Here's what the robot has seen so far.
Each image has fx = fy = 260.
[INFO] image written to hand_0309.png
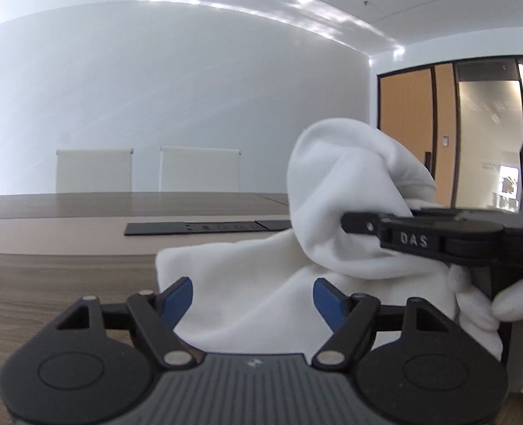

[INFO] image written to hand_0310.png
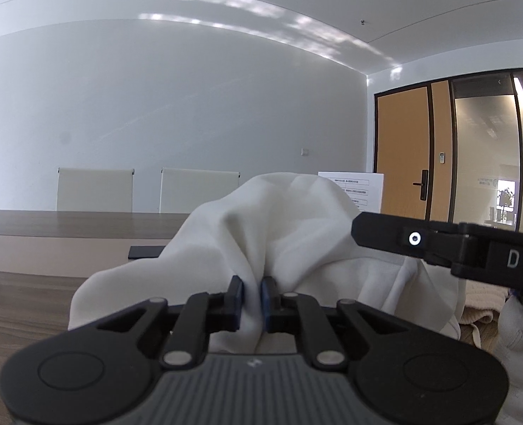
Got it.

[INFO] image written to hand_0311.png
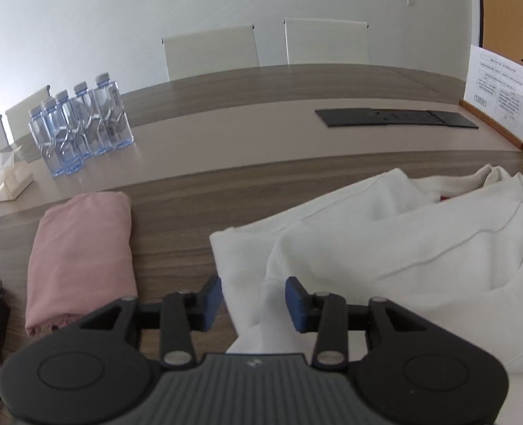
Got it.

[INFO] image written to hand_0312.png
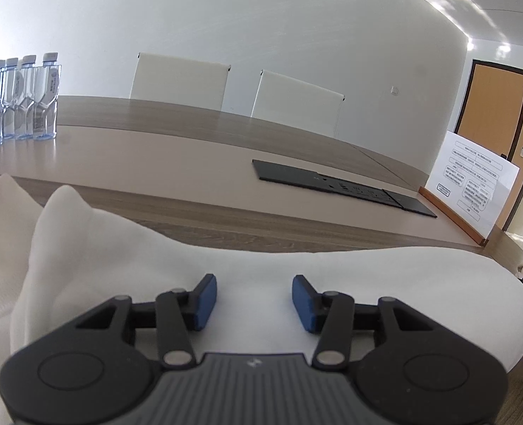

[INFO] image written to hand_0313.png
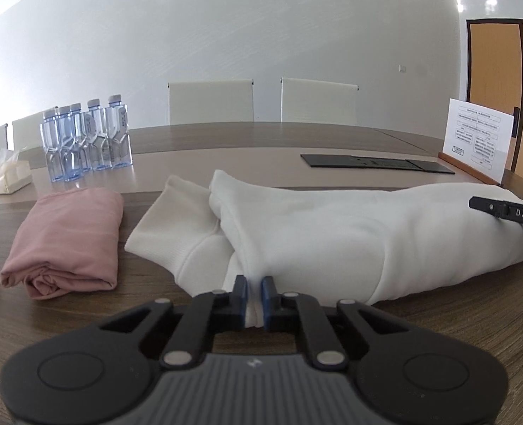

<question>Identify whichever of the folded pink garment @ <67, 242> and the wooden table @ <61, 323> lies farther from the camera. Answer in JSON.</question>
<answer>{"value": "folded pink garment"}</answer>
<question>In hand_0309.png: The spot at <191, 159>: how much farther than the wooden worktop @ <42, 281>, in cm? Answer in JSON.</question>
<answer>{"value_cm": 108}</answer>
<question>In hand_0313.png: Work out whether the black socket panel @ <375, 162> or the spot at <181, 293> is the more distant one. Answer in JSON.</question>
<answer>{"value": "black socket panel @ <375, 162>"}</answer>
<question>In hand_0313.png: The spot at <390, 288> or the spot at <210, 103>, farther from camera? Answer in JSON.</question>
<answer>{"value": "spot at <210, 103>"}</answer>
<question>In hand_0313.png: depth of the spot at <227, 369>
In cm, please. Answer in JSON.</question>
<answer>{"value_cm": 5}</answer>
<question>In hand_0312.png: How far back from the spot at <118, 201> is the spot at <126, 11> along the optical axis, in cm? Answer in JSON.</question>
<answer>{"value_cm": 119}</answer>
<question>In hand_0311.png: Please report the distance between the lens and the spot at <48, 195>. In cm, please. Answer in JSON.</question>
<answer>{"value_cm": 37}</answer>
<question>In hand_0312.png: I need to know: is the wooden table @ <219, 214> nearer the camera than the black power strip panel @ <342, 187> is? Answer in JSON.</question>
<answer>{"value": true}</answer>
